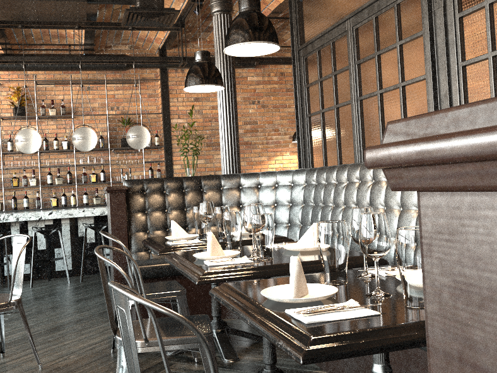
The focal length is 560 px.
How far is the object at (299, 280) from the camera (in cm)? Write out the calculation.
Edges: (291, 256), (336, 292)
Actual size ≈ 17.5 cm
Size in the image = √((336 - 291)² + (292 - 256)²) = 58 px
Distance from the camera = focal length × actual size / size in the image = 560 × 17.5 / 58 = 169.0 cm
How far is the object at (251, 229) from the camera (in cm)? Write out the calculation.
Edges: (250, 204), (256, 257)
Actual size ≈ 25.8 cm
Size in the image = √((256 - 250)² + (257 - 204)²) = 53 px
Distance from the camera = focal length × actual size / size in the image = 560 × 25.8 / 53 = 272.6 cm
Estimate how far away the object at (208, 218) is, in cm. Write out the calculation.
Edges: (205, 201), (205, 235)
Actual size ≈ 24.3 cm
Size in the image = 235 - 201 = 34 px
Distance from the camera = focal length × actual size / size in the image = 560 × 24.3 / 34 = 400.2 cm
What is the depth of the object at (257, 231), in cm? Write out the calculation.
Edges: (257, 203), (258, 256)
Actual size ≈ 27.6 cm
Size in the image = √((258 - 257)² + (256 - 203)²) = 53 px
Distance from the camera = focal length × actual size / size in the image = 560 × 27.6 / 53 = 291.6 cm
